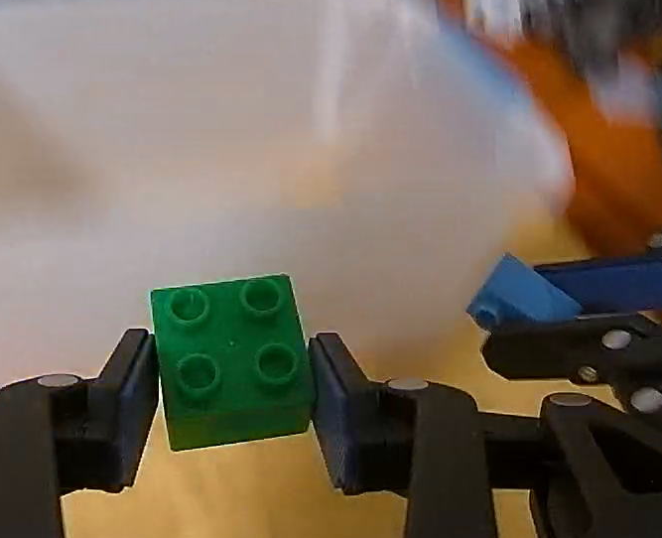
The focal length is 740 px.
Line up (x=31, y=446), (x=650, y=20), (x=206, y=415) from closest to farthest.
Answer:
1. (x=31, y=446)
2. (x=206, y=415)
3. (x=650, y=20)

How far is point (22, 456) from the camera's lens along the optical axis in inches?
3.17

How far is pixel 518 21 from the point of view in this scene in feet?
1.633

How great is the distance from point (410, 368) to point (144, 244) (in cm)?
18.8

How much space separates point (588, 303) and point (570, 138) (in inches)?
11.22

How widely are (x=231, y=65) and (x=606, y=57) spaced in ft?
0.781

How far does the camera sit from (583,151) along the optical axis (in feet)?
1.595

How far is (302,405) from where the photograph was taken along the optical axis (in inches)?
5.55

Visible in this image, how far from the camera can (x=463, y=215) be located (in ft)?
1.005

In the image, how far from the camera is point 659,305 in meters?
0.225

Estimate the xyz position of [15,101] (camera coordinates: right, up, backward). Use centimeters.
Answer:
(-16.6, 8.7, -36.0)

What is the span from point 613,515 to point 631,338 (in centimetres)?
12.8

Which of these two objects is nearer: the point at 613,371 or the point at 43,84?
the point at 613,371

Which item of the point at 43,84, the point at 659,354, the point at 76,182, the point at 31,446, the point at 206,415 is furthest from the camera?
the point at 76,182

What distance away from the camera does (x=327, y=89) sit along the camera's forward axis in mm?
433

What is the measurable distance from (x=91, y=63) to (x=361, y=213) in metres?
0.189

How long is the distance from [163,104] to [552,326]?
10.53 inches

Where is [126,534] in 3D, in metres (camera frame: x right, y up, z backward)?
(-0.081, -0.112, -0.285)

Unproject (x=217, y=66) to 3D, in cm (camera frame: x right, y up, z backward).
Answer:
(-6.2, 11.2, -39.6)

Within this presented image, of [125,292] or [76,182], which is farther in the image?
[76,182]

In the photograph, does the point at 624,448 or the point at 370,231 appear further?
the point at 370,231

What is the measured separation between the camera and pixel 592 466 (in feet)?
0.276

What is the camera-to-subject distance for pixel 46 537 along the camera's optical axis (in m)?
0.066
